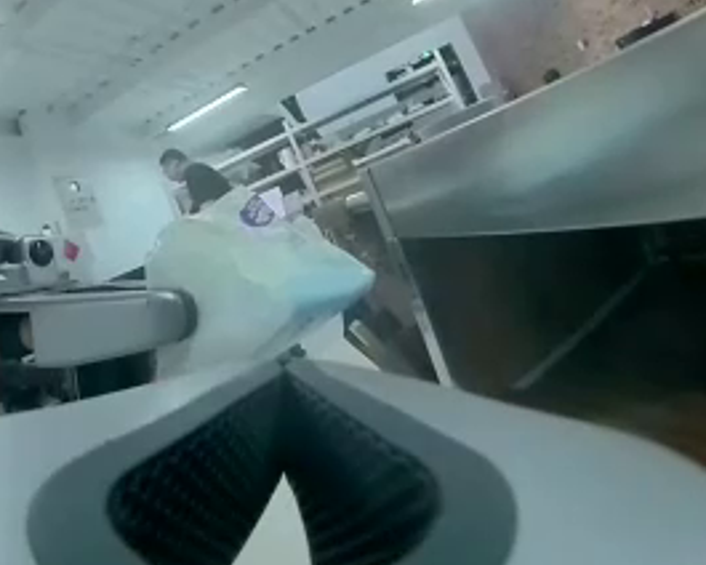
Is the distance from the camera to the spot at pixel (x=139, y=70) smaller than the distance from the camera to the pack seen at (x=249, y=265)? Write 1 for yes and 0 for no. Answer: 0
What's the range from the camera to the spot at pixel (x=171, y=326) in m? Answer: That's 0.2 meters.
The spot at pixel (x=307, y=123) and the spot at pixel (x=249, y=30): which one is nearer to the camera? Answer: It looks like the spot at pixel (x=249, y=30) is nearer.
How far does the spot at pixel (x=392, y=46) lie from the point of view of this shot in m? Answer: Its depth is about 3.6 meters.
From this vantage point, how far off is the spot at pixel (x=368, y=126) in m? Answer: It's roughly 3.8 meters from the lens.
